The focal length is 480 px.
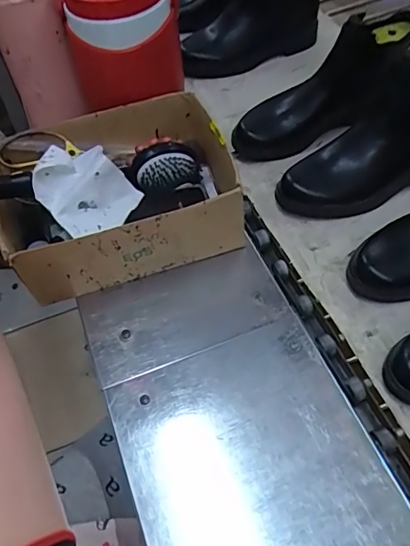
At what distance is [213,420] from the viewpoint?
0.480 meters

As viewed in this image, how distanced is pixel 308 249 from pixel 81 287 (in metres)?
0.289

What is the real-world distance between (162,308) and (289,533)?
26.5 centimetres

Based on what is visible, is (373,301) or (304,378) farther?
(373,301)

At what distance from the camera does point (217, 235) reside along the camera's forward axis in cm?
56.3

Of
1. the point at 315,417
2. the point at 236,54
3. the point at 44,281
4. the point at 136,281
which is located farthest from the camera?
the point at 236,54

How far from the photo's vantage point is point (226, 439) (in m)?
0.468

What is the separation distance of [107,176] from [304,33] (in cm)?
52.7

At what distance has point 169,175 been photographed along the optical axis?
59.4cm

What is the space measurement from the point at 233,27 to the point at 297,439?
0.691m

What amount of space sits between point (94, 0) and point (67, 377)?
38.78 inches

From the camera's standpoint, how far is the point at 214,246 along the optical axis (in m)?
0.580

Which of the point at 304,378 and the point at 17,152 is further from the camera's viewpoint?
the point at 17,152

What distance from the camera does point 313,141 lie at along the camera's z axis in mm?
722

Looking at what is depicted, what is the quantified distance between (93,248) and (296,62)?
575mm

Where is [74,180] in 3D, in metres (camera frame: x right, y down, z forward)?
(-0.152, -0.107, 0.550)

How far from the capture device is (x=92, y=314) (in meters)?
0.556

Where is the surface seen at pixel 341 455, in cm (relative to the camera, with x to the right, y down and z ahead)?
(12.7, 17.1, 45.1)

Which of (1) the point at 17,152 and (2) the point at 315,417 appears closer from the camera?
(2) the point at 315,417

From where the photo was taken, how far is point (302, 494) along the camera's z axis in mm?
435

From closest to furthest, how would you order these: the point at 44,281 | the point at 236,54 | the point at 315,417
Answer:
the point at 315,417
the point at 44,281
the point at 236,54

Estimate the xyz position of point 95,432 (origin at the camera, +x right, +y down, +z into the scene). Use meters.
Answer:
(-0.126, 0.184, 0.545)

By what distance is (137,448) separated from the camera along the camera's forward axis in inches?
18.58
